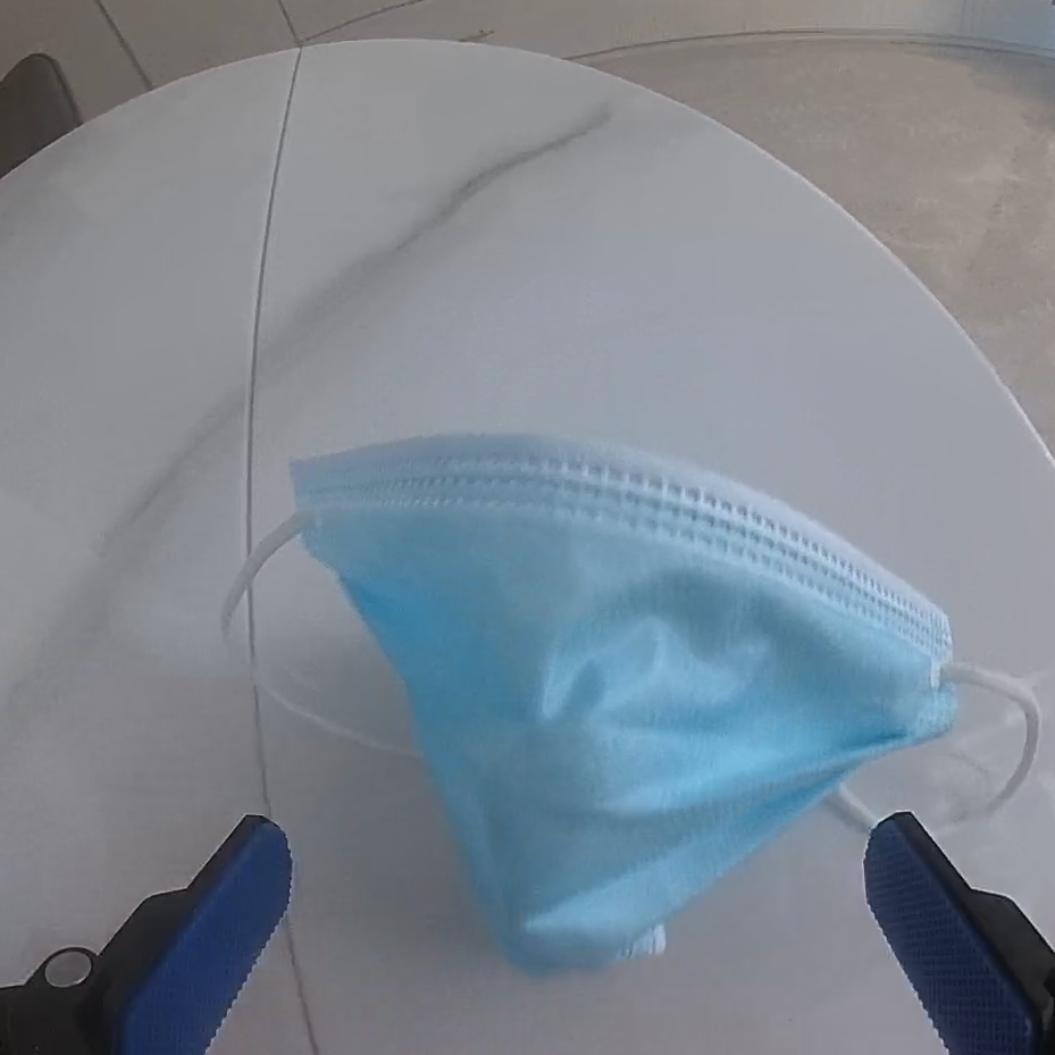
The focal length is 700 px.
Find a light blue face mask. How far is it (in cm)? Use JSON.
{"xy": [644, 663], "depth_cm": 8.2}
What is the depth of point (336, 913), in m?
0.158
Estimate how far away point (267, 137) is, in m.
0.287
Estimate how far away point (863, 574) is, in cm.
9.9
